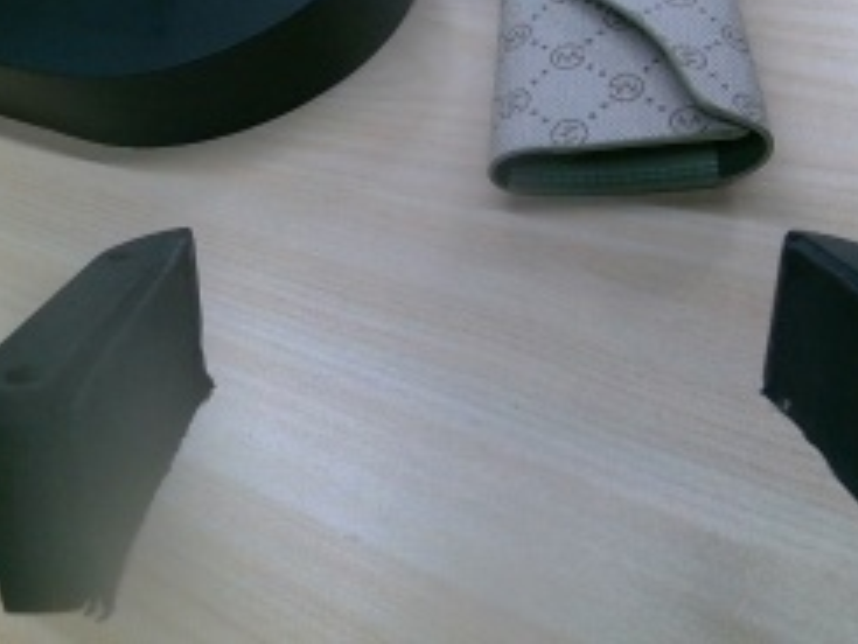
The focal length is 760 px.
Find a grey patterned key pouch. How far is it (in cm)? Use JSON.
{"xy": [632, 113], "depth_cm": 17.8}
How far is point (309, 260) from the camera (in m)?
0.20
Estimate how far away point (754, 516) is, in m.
0.14
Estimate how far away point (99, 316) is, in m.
0.08
